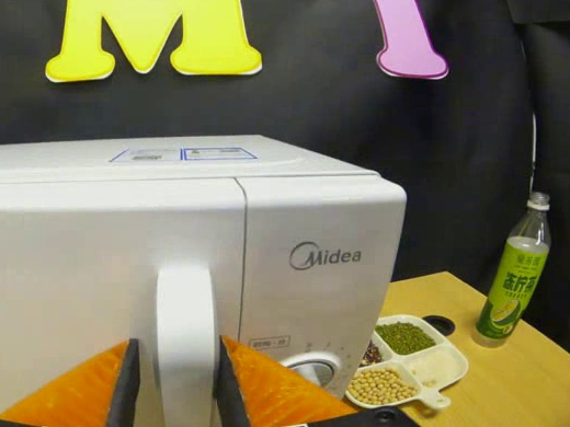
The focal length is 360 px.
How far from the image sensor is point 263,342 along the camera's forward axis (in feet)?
0.496

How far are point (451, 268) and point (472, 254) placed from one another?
0.264 ft

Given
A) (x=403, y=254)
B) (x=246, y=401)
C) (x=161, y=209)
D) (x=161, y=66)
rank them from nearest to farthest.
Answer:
(x=246, y=401), (x=161, y=209), (x=161, y=66), (x=403, y=254)

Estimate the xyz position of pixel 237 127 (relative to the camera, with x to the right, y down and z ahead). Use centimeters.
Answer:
(-7.3, -15.7, 54.6)

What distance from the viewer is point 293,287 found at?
145mm

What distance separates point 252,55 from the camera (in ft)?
1.738

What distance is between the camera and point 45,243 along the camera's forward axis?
0.106m

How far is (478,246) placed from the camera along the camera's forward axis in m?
0.774

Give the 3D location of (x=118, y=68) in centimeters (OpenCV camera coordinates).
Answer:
(-25.0, -26.4, 46.3)

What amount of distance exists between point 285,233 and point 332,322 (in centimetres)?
6.1

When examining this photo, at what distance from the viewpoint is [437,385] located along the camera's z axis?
0.305 meters

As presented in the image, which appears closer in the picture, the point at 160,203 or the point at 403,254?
the point at 160,203

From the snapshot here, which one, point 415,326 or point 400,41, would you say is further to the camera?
point 400,41

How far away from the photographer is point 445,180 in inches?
27.27

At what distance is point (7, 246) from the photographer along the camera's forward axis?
10.1 centimetres

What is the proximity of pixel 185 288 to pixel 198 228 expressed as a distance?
0.025 m

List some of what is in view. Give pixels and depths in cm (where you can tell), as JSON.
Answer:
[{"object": "white microwave", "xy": [7, 285], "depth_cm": 10.5}, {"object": "green bottle", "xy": [513, 279]}]

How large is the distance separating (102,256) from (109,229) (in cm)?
1.3
